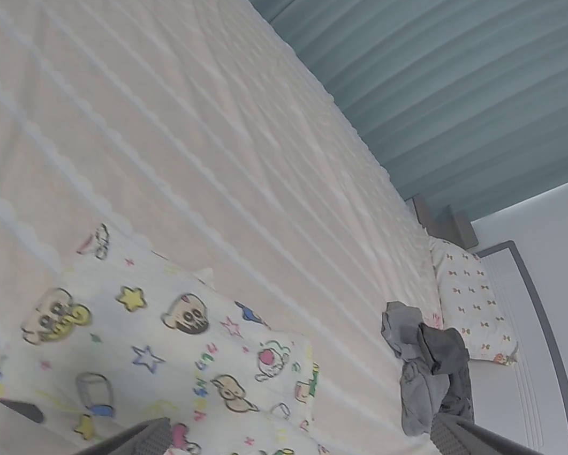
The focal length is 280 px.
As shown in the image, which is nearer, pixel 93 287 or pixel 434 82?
pixel 93 287

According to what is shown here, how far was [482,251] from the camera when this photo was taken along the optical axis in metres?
1.446

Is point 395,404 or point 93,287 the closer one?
point 93,287

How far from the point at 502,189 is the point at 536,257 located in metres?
0.519

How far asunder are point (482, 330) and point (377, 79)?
1276 millimetres

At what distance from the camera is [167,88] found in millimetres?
417

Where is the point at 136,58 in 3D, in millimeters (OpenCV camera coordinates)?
(-233, -278, 395)

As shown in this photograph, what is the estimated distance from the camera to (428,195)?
173.8 cm

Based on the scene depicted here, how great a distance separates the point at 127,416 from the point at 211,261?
20.3cm

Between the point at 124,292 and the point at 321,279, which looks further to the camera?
the point at 321,279

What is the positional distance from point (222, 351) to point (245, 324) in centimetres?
5.5

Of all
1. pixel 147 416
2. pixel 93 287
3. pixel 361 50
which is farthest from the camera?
pixel 361 50

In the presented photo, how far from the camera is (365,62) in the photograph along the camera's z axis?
127.2 centimetres

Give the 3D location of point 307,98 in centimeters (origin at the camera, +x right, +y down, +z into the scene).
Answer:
(7.1, -42.4, 89.5)

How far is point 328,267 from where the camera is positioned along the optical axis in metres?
0.519

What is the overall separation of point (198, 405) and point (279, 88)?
776 mm

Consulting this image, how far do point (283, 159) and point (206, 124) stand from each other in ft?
0.606

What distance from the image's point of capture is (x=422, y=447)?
0.486 meters

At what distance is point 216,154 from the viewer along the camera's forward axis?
43.1 centimetres

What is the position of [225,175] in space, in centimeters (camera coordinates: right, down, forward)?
(-8.8, -7.9, 42.2)

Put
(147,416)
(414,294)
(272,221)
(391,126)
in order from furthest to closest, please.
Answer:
(391,126), (414,294), (272,221), (147,416)

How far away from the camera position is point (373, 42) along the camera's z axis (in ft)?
3.945

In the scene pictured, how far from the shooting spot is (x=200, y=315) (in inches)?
9.37
